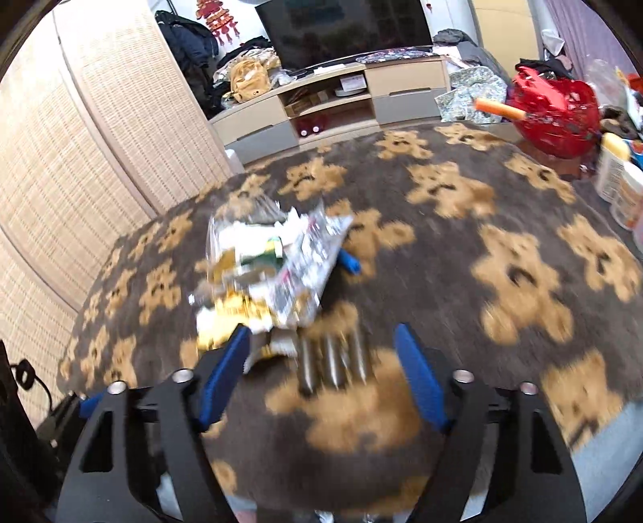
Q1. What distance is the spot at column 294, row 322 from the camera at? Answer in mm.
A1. 173

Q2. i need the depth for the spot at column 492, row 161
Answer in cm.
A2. 27.6

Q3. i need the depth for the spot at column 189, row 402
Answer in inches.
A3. 2.4

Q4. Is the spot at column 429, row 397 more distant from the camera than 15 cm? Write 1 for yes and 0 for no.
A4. 0

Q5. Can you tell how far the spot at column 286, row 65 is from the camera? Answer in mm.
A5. 1247

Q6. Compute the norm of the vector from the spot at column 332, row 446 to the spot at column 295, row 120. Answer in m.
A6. 1.594

